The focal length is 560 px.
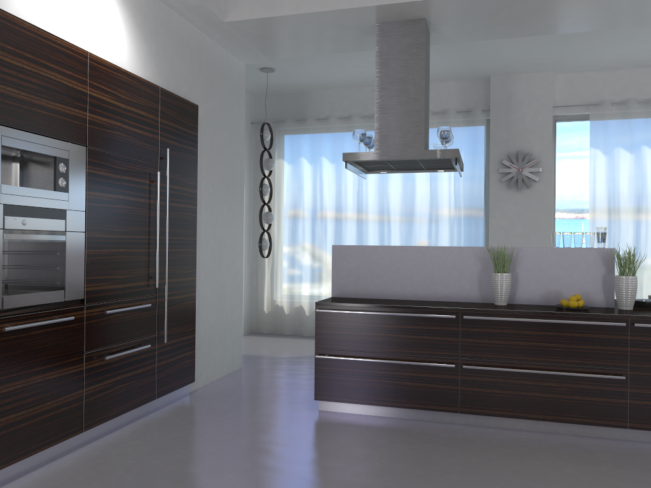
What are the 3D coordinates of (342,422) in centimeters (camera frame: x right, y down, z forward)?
(12, 131, 413)

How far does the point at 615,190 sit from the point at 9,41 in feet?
21.5

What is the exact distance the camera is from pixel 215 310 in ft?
17.6

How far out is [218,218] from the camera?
5.40 m

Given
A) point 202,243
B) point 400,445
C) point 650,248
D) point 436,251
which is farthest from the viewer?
point 650,248

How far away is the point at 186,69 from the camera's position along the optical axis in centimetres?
481

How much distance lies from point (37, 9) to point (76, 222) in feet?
4.05

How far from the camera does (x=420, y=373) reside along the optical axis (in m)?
4.15

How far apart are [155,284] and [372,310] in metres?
1.66

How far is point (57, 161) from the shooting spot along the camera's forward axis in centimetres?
330

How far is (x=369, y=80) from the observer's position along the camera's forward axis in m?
7.49

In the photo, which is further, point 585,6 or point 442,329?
point 585,6

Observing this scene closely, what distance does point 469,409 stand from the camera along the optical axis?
405 centimetres

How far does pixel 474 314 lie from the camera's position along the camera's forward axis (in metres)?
4.05

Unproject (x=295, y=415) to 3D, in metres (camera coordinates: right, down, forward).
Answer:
(-0.23, 1.30, 4.29)

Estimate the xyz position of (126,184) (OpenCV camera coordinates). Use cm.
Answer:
(-139, -41, 393)

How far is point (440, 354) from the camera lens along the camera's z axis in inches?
162

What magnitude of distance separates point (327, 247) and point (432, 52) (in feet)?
9.67

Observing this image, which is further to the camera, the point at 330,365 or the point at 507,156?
the point at 507,156

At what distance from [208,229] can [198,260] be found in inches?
13.1

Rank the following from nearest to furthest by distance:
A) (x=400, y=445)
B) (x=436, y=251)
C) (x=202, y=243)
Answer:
(x=400, y=445), (x=436, y=251), (x=202, y=243)

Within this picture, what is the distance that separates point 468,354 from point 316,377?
1.17 m

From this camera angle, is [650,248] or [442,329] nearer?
[442,329]
